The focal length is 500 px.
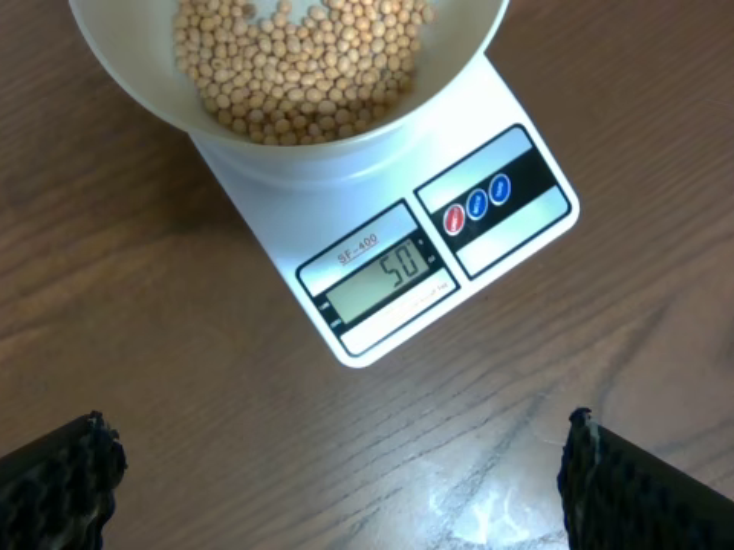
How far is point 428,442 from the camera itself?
10.51 inches

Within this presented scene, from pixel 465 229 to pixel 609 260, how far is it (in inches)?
3.43

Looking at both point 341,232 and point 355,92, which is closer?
point 355,92

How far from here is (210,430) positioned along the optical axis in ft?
0.857

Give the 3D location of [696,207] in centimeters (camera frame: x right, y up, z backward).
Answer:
(18.4, 3.8, -28.4)

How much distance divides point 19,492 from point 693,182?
1.080 ft

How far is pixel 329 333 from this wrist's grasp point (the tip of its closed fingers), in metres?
0.157

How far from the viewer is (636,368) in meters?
0.276

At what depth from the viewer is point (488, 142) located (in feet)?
0.847

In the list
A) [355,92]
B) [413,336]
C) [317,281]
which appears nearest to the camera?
[355,92]

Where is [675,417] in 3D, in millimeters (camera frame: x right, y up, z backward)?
(167, -78, -275)

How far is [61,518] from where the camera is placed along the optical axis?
81 mm

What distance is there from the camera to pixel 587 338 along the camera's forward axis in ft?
0.904

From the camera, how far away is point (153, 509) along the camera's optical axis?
0.257m

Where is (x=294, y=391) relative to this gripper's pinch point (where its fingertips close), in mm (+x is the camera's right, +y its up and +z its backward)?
(-34, -29, -170)

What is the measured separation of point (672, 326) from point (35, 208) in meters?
0.357

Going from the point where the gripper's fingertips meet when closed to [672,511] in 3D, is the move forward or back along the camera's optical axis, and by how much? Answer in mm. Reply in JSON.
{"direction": "back", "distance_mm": 23}

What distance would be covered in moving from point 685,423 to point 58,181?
36.9 centimetres

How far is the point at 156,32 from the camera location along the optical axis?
0.716ft

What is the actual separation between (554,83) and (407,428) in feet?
0.688

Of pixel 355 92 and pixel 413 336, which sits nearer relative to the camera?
pixel 355 92

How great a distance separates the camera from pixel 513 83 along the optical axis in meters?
0.284

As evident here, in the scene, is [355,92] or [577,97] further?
[577,97]

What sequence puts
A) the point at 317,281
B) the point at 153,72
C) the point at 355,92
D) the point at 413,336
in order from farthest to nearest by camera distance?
the point at 413,336 > the point at 317,281 > the point at 355,92 > the point at 153,72

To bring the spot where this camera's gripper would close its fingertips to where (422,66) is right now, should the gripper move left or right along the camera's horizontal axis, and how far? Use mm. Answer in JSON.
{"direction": "right", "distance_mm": 31}

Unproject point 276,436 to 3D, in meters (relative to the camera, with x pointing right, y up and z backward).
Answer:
(-0.049, -0.086, -0.263)

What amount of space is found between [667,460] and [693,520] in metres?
0.246
